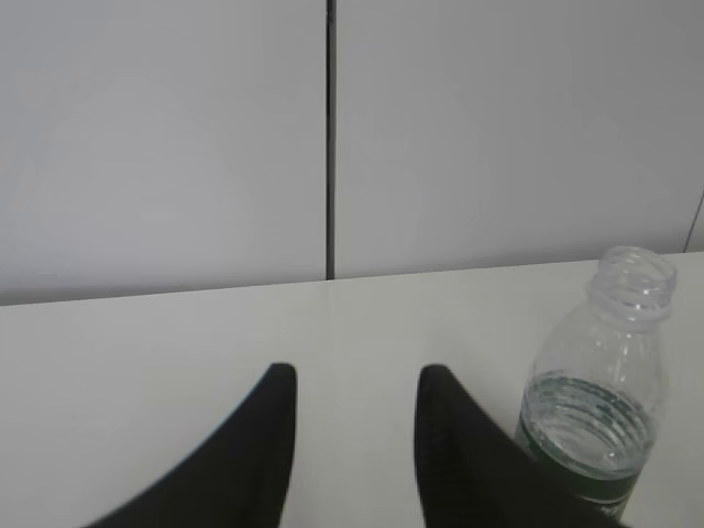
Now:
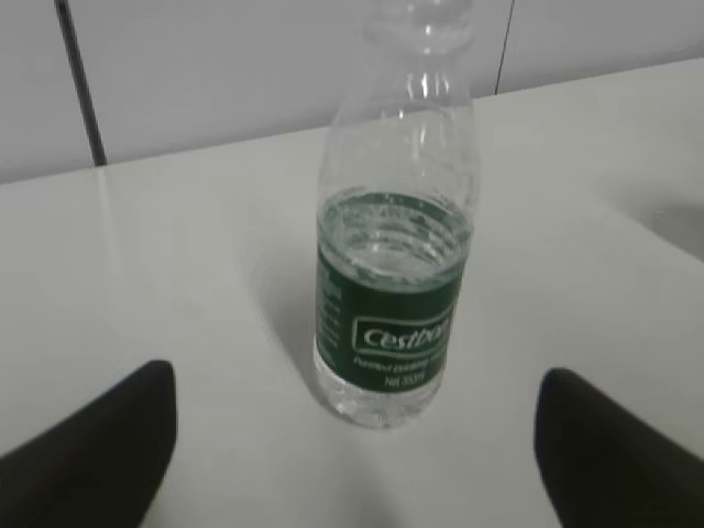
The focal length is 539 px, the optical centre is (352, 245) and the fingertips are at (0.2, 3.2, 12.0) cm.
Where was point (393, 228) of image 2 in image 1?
[580, 409]
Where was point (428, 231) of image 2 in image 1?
[612, 420]
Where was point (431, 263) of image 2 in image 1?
[612, 447]
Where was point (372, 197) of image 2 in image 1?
[566, 380]
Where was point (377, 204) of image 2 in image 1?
[570, 386]
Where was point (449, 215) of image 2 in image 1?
[634, 412]
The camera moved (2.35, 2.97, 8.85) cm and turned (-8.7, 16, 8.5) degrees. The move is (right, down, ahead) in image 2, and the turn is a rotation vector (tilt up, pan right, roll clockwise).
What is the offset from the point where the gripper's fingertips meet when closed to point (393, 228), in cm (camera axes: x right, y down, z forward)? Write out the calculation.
Same point in image 1: (580, 409)
Lens distortion: small
Without the rotation = (580, 409) rotated by (8.7, -16, -8.5) degrees = (427, 293)
Parallax in y = 293 − 228 = 65 px
Pixels from centre = 293 − 245 = 48 px
Depth = (focal length × move down − pixels from centre × move ahead) / parallax = (539 × 2.97 − 48 × 8.85) / 65 = (1600.83 − 424.8) / 65 = 1176.03 / 65 = 18.1 cm
Right of the camera = (x − centre x) × depth / focal length = (393 − 352) × 18.1 / 539 = 1.4 cm
Down from the camera = (y − centre y) × depth / focal length = (228 − 245) × 18.1 / 539 = -0.6 cm
From the fingertips = (right, down, depth) − fingertips = (1.4, -0.6, 18.1) − (0.2, 3.2, 12.0) = (1.2, -3.8, 6.1) cm
Between the fingers? no
